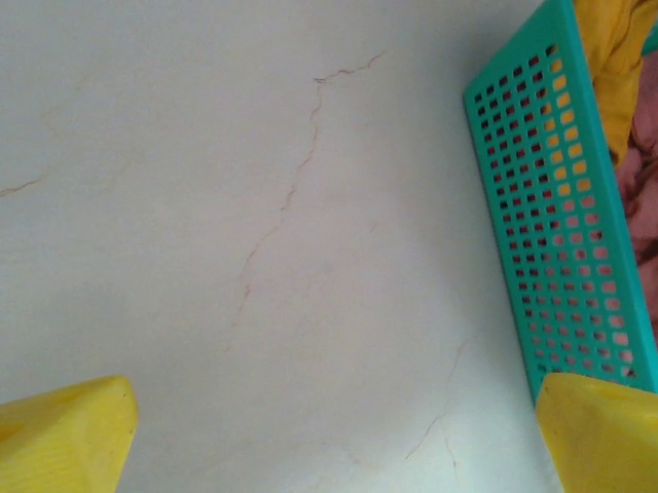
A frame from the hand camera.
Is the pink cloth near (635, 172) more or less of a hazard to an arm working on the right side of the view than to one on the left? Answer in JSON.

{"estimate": "more"}

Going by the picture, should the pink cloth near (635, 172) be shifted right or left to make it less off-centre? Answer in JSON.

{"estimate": "left"}

